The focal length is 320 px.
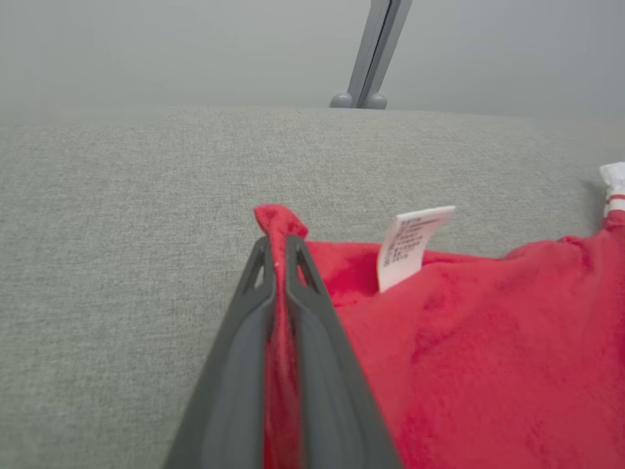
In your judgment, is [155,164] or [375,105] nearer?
[155,164]

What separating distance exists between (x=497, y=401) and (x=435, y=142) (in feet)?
0.660

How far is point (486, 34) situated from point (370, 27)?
207 millimetres

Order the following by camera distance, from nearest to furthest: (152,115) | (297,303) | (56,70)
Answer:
(297,303) < (152,115) < (56,70)

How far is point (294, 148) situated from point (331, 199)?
5.9cm

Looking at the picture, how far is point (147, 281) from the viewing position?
0.142 m

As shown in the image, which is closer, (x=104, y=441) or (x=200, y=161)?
(x=104, y=441)

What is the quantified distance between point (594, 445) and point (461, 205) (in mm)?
134

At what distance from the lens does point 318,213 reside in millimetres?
187

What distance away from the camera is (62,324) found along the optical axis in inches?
4.87

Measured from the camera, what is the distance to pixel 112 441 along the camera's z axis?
104 mm

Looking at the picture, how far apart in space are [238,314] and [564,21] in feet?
2.468

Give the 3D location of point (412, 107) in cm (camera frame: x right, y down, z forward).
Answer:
(19.4, -24.9, 62.7)

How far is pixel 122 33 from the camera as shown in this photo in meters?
0.425

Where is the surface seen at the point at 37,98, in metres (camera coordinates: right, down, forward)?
(-0.445, -0.220, 0.463)

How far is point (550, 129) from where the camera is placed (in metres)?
0.323

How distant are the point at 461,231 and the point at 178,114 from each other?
0.221 metres

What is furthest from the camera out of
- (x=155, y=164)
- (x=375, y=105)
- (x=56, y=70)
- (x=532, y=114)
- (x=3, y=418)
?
(x=532, y=114)

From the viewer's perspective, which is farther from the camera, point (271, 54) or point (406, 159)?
point (271, 54)

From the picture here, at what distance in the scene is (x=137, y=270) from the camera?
14.5 cm

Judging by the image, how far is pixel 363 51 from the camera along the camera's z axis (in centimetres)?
52.2

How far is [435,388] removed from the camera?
12.6cm

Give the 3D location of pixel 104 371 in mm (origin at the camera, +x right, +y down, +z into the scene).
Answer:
(-80, 53, 116)
